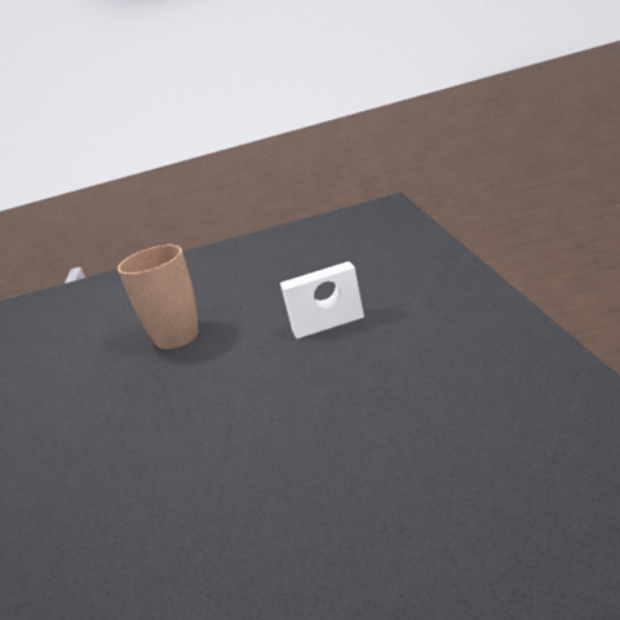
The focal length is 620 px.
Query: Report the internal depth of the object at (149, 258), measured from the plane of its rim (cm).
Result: About 11 centimeters.
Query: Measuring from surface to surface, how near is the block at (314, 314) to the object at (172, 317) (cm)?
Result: About 12 centimeters.
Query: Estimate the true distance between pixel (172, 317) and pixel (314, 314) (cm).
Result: About 17 centimeters.
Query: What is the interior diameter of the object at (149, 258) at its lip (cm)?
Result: About 8 centimeters.
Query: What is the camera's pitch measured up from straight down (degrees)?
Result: About 63°.
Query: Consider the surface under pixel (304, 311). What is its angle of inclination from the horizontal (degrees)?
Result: About 90°.
